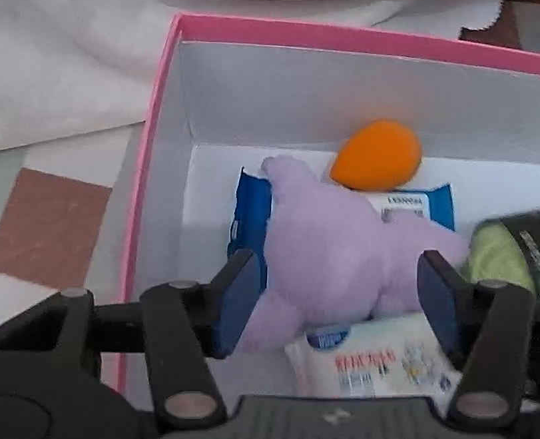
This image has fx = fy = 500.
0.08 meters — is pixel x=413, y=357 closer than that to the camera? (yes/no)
no
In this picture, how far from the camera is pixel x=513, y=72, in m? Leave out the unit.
0.223
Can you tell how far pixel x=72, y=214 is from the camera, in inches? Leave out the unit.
10.8
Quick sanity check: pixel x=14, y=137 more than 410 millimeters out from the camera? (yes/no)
no
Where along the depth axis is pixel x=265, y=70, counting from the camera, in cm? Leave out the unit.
23.2
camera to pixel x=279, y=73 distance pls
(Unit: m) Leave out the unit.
0.234
